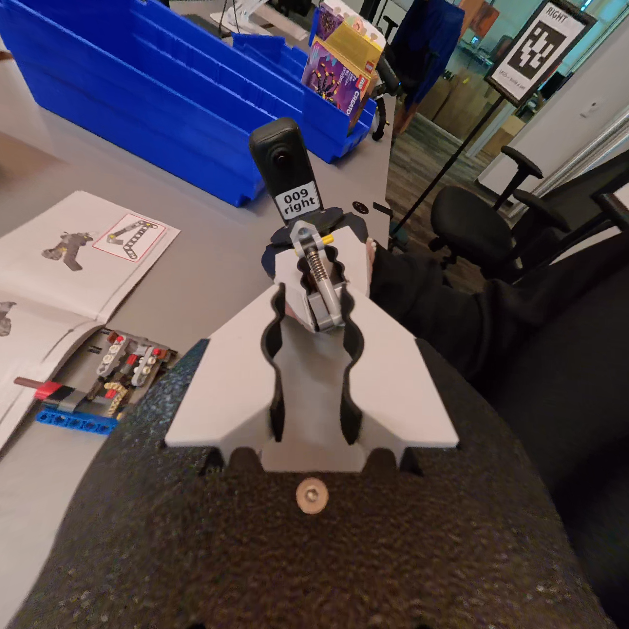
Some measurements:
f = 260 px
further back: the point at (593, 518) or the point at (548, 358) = The point at (548, 358).
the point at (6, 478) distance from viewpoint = 16 cm.
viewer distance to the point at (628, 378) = 20 cm.
